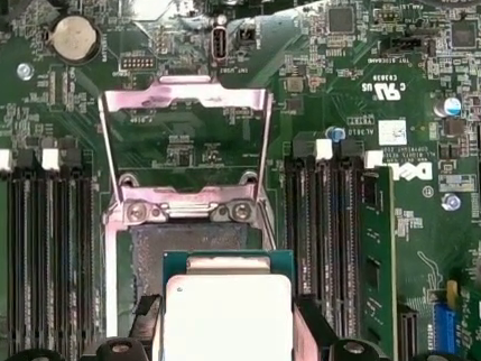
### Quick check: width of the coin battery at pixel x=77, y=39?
24 mm.

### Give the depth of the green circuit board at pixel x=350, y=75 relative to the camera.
207 mm.

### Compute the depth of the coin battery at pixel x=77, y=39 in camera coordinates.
200 mm.

